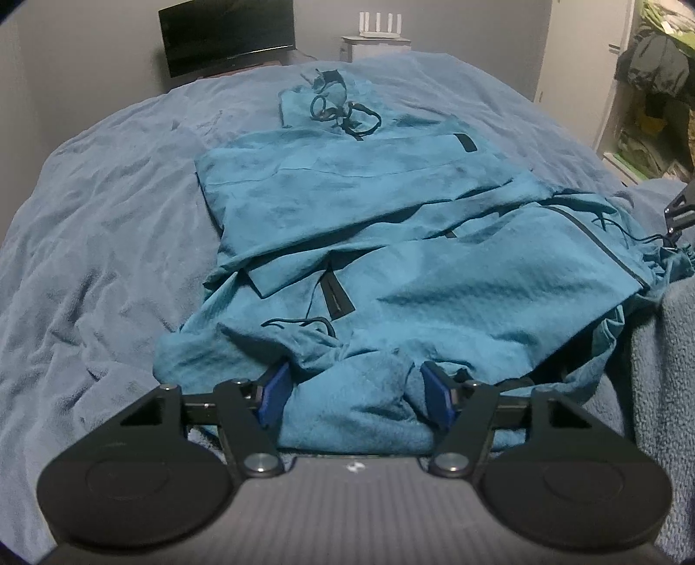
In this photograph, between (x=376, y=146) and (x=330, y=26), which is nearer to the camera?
(x=376, y=146)

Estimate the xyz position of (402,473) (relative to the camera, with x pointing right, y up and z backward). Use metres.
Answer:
(0.009, -0.036, -0.062)

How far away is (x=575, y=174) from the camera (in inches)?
24.90

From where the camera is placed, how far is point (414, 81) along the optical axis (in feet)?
2.85

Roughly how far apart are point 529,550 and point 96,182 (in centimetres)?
84.7

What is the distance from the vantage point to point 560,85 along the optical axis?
1913 millimetres

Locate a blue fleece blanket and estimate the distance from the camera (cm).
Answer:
(108, 217), 45.1 cm

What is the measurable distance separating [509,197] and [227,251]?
43.5 cm

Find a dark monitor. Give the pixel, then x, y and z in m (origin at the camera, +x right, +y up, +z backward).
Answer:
(226,37), at (-0.773, 1.549, -1.368)

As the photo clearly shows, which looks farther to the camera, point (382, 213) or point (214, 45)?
point (214, 45)

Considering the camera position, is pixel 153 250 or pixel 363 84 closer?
pixel 153 250

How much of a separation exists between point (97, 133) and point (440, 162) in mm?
1122

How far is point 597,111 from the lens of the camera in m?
1.63

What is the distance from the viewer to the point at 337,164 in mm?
544

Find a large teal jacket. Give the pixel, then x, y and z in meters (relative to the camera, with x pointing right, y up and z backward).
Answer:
(391, 208), at (0.049, 0.129, -0.458)

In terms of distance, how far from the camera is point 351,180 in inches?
20.12

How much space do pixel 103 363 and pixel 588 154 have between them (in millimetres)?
1147

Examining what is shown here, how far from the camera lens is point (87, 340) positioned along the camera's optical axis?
0.34 metres

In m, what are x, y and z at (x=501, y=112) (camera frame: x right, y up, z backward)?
(0.413, 0.534, -0.766)

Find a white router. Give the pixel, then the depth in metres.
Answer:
(379, 34), 1.690 metres

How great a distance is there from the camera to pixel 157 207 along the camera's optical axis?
1.558 feet
